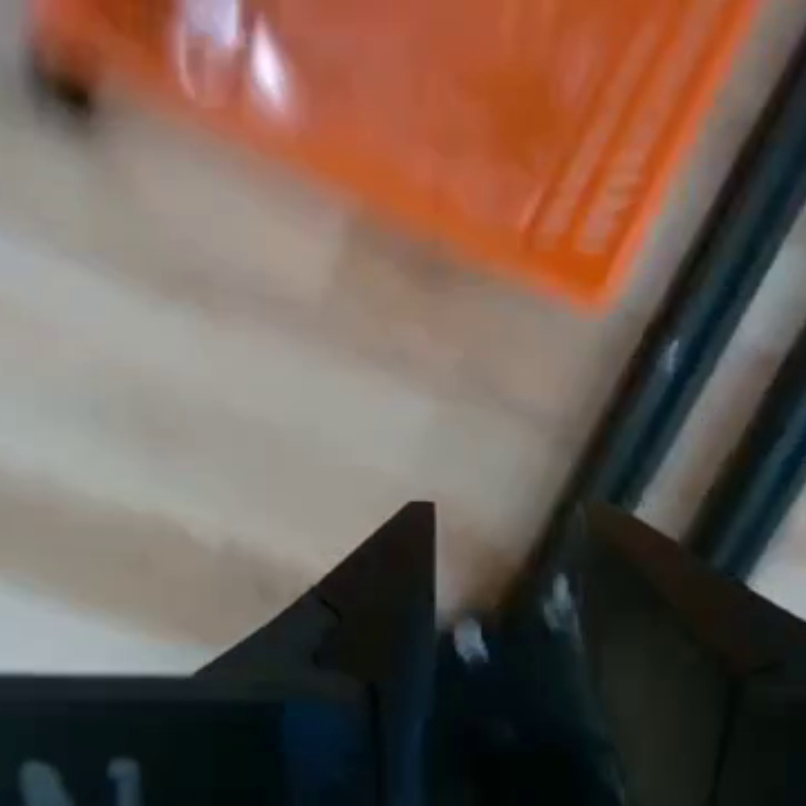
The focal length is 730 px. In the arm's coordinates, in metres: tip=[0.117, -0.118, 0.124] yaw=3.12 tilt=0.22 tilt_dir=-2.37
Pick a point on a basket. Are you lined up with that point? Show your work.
Basket: at (428, 113)
Where the gripper would land: (406, 375)
Offset right in the picture ≈ 0.007 m
Offset up in the picture ≈ 0.084 m
Picture right, in the arm's axes = (cos(yaw), sin(yaw)) = (cos(3.12), sin(3.12)) = (-1.000, 0.022)
Picture up, in the arm's axes = (-sin(yaw), cos(yaw)) = (-0.022, -1.000)
Move = offset right · picture right + offset up · picture up = 0.007 · (-1.000, 0.022) + 0.084 · (-0.022, -1.000) = (-0.009, -0.084) m
Goal = tip + move = (0.117, -0.118) + (-0.009, -0.084) = (0.108, -0.202) m
Distance to move = √((-0.009)² + (-0.084)²) = 0.084 m
Lined up (within 0.02 m)? 0.084 ≥ 0.02, so no
